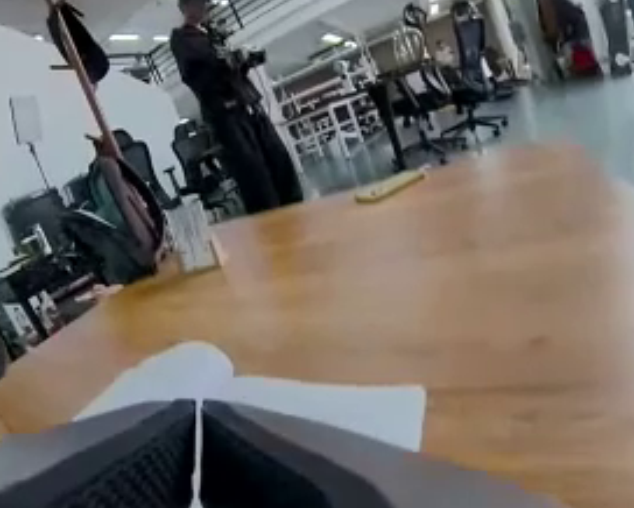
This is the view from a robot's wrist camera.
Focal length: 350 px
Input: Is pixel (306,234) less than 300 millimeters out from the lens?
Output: nope
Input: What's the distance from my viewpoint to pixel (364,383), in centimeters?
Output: 29.7 centimeters
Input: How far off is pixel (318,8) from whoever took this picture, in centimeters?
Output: 511.3 centimeters
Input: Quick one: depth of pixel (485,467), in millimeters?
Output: 200 millimeters
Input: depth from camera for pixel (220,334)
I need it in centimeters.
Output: 43.8 centimeters
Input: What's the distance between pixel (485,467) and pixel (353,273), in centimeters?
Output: 31.5 centimeters
